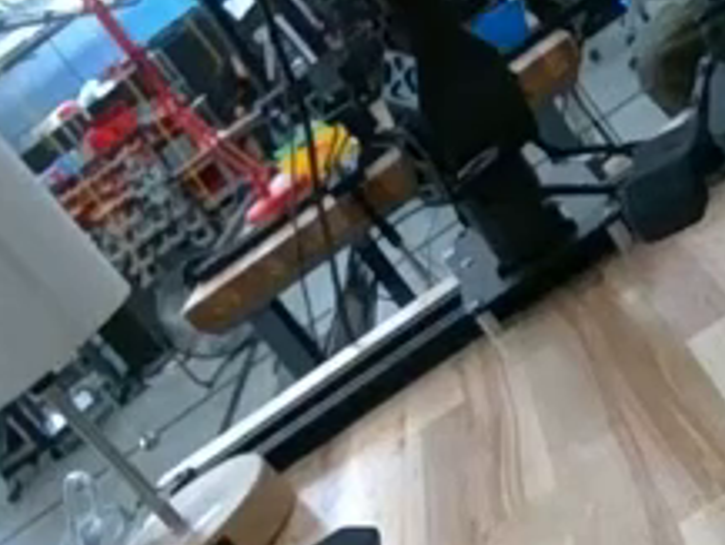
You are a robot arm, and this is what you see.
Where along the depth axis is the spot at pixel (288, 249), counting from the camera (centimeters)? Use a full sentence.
The spot at pixel (288, 249) lies at roughly 186 centimeters from the camera.
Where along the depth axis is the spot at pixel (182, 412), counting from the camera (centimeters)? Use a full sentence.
The spot at pixel (182, 412) lies at roughly 427 centimeters from the camera.
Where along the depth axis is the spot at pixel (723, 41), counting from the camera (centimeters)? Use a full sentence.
The spot at pixel (723, 41) lies at roughly 41 centimeters from the camera.
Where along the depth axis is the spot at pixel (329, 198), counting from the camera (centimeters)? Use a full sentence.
The spot at pixel (329, 198) lies at roughly 187 centimeters from the camera.
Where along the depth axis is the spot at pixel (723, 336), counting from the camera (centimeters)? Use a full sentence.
The spot at pixel (723, 336) lies at roughly 52 centimeters from the camera.
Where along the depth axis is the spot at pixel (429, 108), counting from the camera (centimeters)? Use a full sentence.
The spot at pixel (429, 108) lies at roughly 70 centimeters from the camera.
